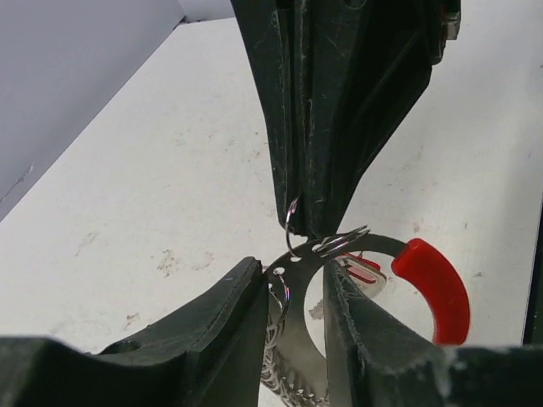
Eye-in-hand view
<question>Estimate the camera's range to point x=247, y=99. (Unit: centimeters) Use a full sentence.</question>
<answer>The range from the camera to point x=247, y=99 is 62.7 centimeters.</answer>
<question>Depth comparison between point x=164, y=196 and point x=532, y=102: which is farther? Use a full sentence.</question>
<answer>Of point x=164, y=196 and point x=532, y=102, the more distant from the viewpoint is point x=164, y=196.</answer>
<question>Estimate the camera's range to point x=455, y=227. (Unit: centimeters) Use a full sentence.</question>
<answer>From where the picture was taken, point x=455, y=227 is about 36.7 centimeters away.</answer>
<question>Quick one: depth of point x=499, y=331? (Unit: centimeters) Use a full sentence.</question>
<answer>Point x=499, y=331 has a depth from the camera of 29.8 centimeters.</answer>
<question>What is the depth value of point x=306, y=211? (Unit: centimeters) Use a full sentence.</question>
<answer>The depth of point x=306, y=211 is 14.9 centimeters.</answer>
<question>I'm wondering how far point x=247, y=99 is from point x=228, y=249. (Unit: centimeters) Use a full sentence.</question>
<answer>In the real scene, point x=228, y=249 and point x=247, y=99 are separated by 26.1 centimeters, point to point.</answer>
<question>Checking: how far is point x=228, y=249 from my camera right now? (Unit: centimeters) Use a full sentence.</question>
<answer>The camera is separated from point x=228, y=249 by 45.5 centimeters.</answer>
